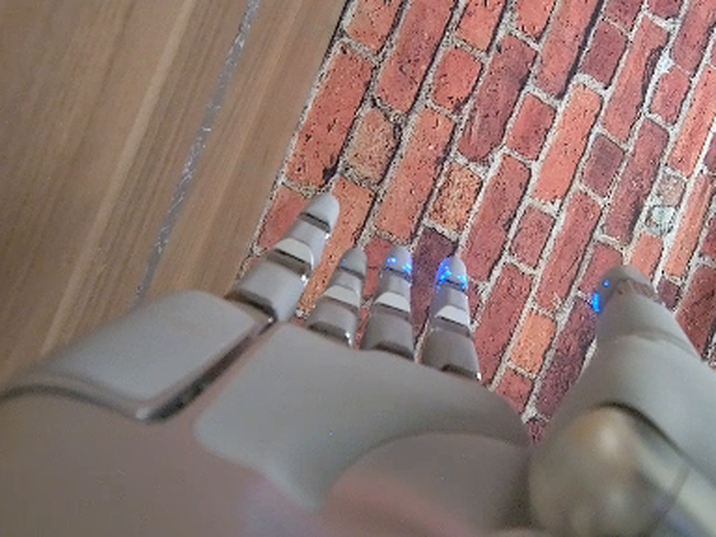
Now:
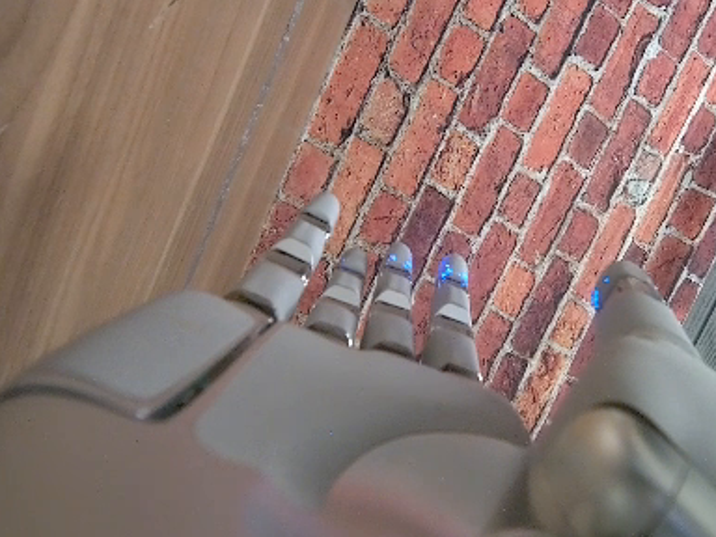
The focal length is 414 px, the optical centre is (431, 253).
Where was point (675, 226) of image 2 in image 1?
[710, 255]
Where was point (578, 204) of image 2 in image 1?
[598, 237]
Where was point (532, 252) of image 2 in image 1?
[550, 296]
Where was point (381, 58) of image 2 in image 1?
[366, 87]
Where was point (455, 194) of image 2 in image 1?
[458, 235]
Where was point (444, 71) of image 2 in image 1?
[439, 97]
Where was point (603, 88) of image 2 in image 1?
[614, 108]
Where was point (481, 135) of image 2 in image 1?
[485, 166]
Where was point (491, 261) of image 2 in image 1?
[504, 309]
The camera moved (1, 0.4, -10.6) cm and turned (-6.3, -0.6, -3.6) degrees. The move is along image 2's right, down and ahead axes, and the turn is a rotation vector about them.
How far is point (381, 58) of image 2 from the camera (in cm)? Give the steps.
In image 1: (366, 87)
Lens distortion: small, but non-square pixels can throw off triangulation
Depth by eye ≈ 66.0 cm
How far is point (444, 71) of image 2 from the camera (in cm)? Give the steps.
In image 1: (439, 97)
Lens distortion: small, but non-square pixels can throw off triangulation
Depth by eye ≈ 67.9 cm
